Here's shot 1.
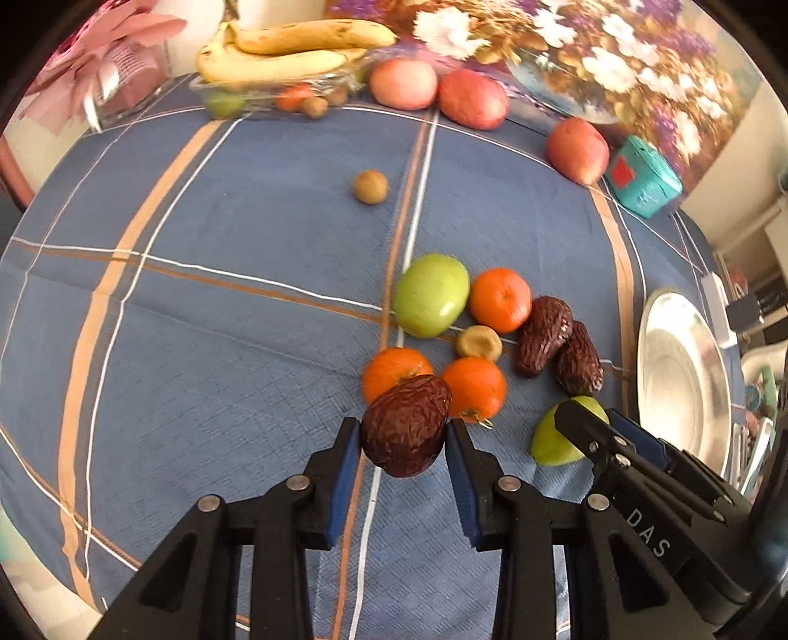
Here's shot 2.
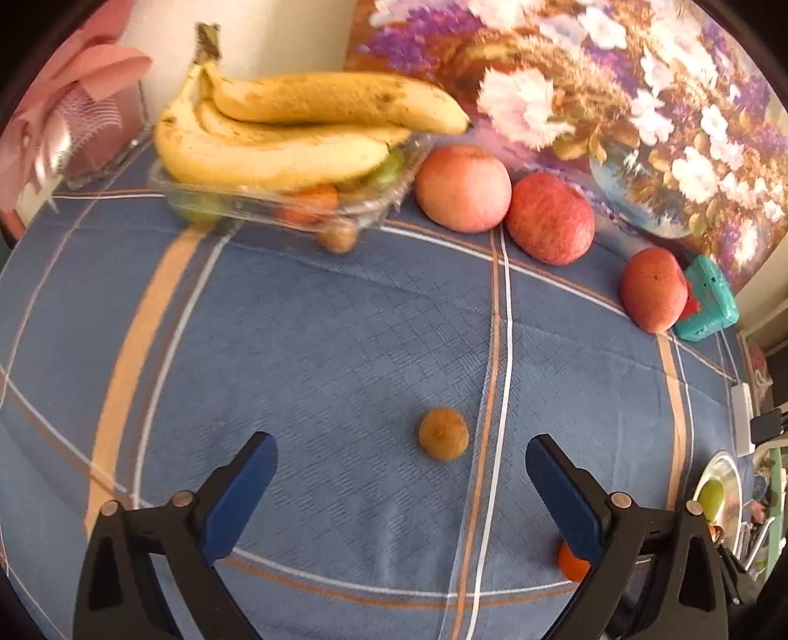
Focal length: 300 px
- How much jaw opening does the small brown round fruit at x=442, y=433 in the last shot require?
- 26 mm
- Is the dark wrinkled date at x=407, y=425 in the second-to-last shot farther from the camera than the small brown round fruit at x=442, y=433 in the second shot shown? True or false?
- false
